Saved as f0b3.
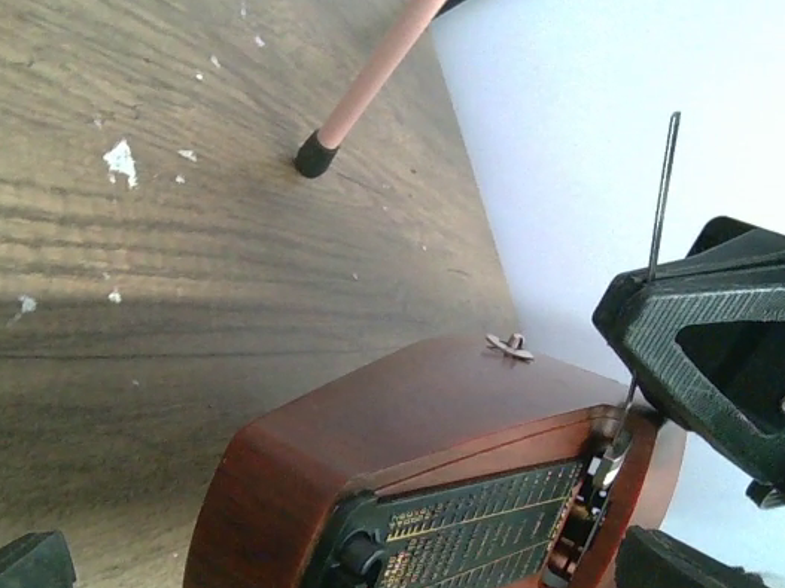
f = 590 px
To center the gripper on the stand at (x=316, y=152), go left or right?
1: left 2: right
1: left
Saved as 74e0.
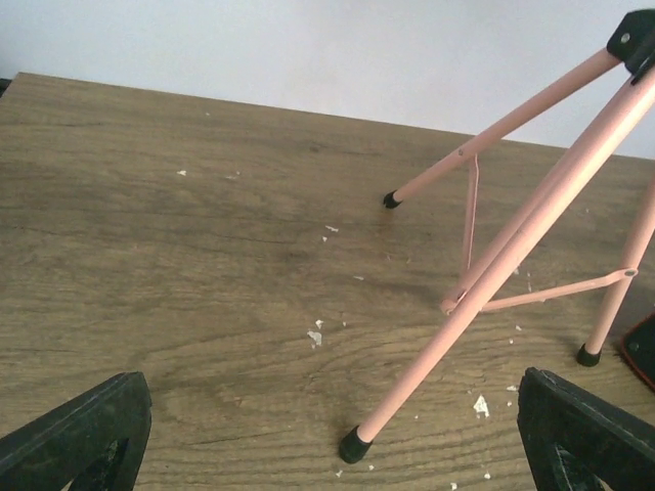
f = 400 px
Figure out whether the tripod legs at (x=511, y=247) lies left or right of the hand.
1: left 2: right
2: right
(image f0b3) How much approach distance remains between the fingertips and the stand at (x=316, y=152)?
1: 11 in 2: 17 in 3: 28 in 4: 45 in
1: 11 in
